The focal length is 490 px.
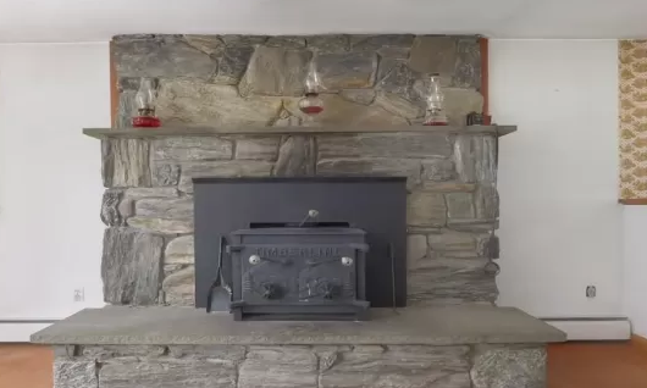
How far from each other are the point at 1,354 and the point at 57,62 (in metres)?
1.98

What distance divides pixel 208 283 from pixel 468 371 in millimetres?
1569

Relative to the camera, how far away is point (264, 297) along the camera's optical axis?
2577mm

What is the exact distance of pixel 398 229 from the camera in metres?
3.01

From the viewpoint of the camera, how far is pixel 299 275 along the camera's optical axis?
8.49 ft

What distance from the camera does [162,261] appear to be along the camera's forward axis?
9.86ft

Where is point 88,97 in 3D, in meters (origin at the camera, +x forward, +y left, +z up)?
(3.32, 1.62, 0.67)

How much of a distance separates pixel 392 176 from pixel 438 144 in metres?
0.37

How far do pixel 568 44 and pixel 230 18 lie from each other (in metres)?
2.29

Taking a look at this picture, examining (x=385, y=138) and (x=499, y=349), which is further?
(x=385, y=138)

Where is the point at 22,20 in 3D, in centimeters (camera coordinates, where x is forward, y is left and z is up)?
(290, 182, 105)

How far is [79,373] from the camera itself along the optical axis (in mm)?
2373

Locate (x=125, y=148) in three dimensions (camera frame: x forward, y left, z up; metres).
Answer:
(3.03, 1.25, 0.29)

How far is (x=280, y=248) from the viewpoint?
259cm

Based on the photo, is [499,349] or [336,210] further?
[336,210]

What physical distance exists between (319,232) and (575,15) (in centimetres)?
202

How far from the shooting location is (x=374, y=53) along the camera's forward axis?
317cm

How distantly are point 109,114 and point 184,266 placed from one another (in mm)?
1209

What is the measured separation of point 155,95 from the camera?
10.1 ft

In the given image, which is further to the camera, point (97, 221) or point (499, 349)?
point (97, 221)

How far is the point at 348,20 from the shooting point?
293 centimetres
